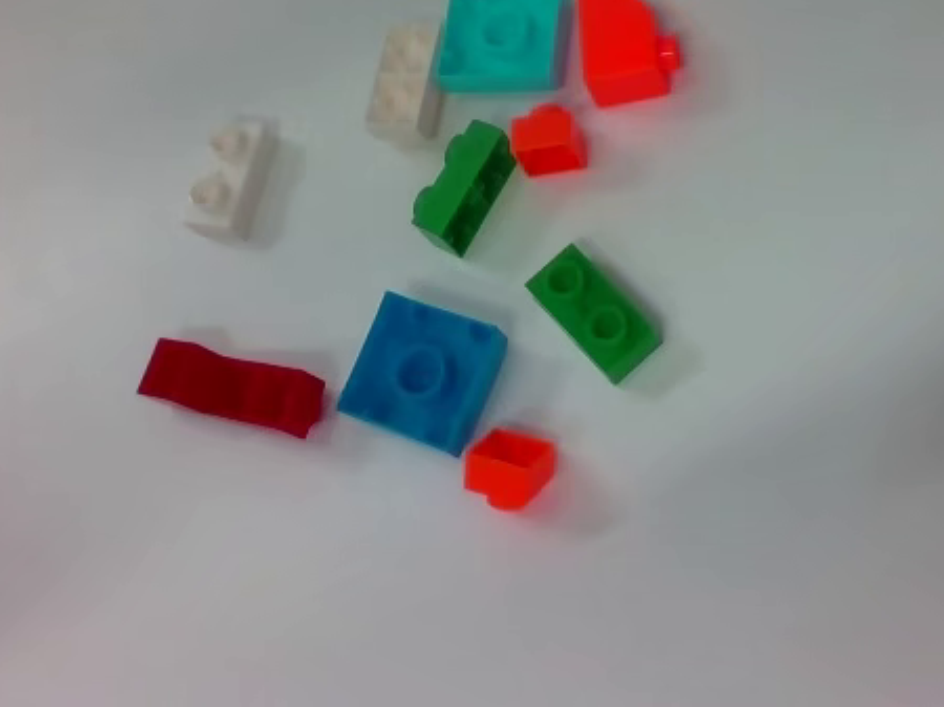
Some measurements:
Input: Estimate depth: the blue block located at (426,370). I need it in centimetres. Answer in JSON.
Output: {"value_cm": 30.0}
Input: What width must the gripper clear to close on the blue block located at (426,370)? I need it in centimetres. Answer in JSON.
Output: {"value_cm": 3.3}
